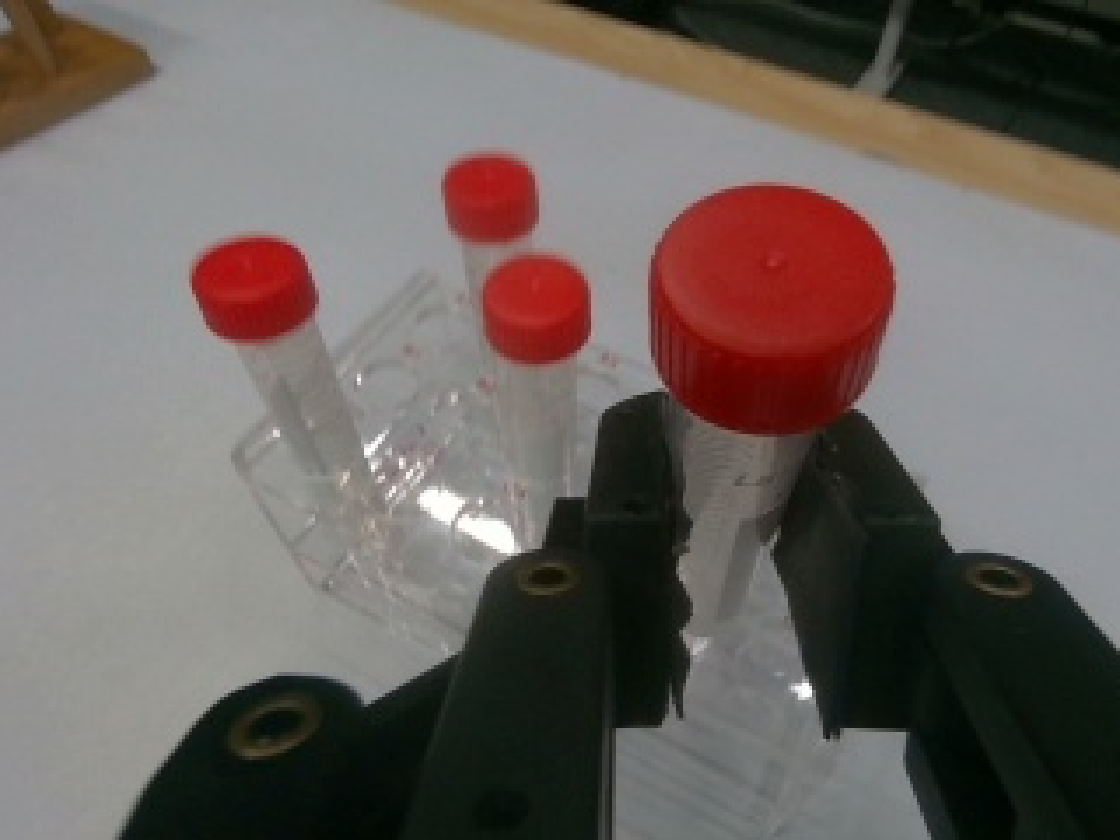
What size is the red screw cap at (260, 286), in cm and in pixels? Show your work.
Real size ~ 1.9 cm
Edges: (202, 306), (305, 272)
Size in pixels = sqrt((305 - 202)**2 + (306 - 272)**2) = 108 px
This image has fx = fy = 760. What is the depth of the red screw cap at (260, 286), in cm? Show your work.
Distance = focal length * real size / size in pixels = 760 * 1.9 / 108 = 13.4 cm
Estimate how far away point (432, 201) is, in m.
0.36
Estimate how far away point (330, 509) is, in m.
0.18
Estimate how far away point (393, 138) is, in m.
0.39
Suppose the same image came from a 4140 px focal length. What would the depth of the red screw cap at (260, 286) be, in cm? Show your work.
Distance = focal length * real size / size in pixels = 4140 * 1.9 / 108 = 72.8 cm
